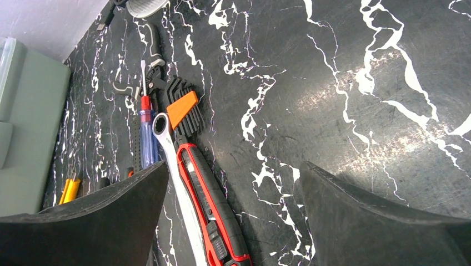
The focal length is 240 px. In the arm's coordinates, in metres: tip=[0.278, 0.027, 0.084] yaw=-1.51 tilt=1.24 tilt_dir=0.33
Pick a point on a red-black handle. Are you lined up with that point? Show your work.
Red-black handle: at (189, 152)
Spot straight below the gripper: (278, 174)
Error right in the picture ≈ -0.091 m
Error up in the picture ≈ 0.029 m
Picture right, in the arm's axes = (cos(yaw), sin(yaw)) = (cos(-1.51), sin(-1.51)) = (0.061, -0.998)
Picture up, in the arm's axes = (-sin(yaw), cos(yaw)) = (0.998, 0.061)
Move = error right * picture right + error up * picture up = -0.091 * (0.061, -0.998) + 0.029 * (0.998, 0.061) = (0.023, 0.093) m
Target = tip + move = (0.278, 0.027) + (0.023, 0.093) = (0.301, 0.120) m
Length of the move = sqrt(0.023^2 + 0.093^2) = 0.096 m
Lined up (within 0.02 m)? 0.096 >= 0.02, so no
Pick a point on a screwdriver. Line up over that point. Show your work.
Screwdriver: at (149, 155)
Spot straight below the gripper: (278, 174)
Error right in the picture ≈ -0.169 m
Error up in the picture ≈ 0.035 m
Picture right, in the arm's axes = (cos(yaw), sin(yaw)) = (cos(-1.51), sin(-1.51)) = (0.061, -0.998)
Picture up, in the arm's axes = (-sin(yaw), cos(yaw)) = (0.998, 0.061)
Move = error right * picture right + error up * picture up = -0.169 * (0.061, -0.998) + 0.035 * (0.998, 0.061) = (0.025, 0.171) m
Target = tip + move = (0.278, 0.027) + (0.025, 0.171) = (0.303, 0.198) m
Length of the move = sqrt(0.025^2 + 0.171^2) = 0.173 m
Lined up before moving (within 0.02 m)? 0.173 >= 0.02, so no
